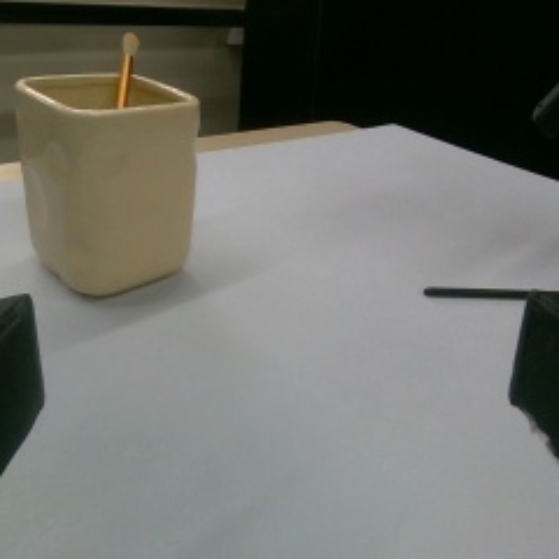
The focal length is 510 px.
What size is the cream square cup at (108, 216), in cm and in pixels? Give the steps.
Actual size ≈ 13.7 cm
Edge pixels: (108, 75), (108, 294)
Size in the image = 294 − 75 = 219 px
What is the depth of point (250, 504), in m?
0.19
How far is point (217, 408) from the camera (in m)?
0.23
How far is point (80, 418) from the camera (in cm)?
22.1
